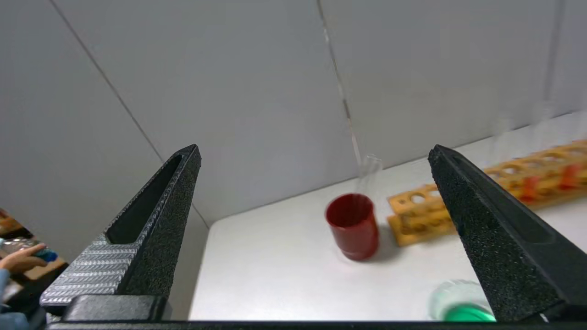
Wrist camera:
Relative to the camera, the surface at 538,235 sits at a depth of 7 centimeters.
Seen from the camera, the surface at 522,197 lies at a depth of 48 centimeters.
The estimated distance from the surface at 522,197 to the surface at 273,173 is 46 centimeters.
The camera is separated from the surface at 464,35 by 53 centimeters.
When the surface at 91,298 and the surface at 273,173 are compared by distance to the camera, the closer is the surface at 91,298.
